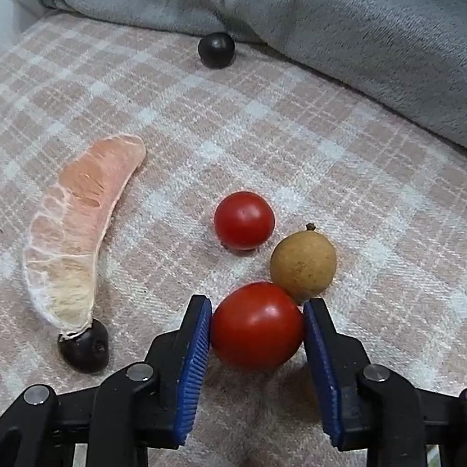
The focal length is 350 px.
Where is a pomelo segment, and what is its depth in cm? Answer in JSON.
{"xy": [80, 235], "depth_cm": 14.1}
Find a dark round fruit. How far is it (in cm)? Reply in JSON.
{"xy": [83, 346], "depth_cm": 11.9}
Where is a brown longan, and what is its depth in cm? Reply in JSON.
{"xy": [303, 263], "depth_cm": 12.4}
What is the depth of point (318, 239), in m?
0.127
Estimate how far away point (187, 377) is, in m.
0.079
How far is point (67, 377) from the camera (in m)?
0.128
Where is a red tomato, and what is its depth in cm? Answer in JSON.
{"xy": [258, 325], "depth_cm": 11.1}
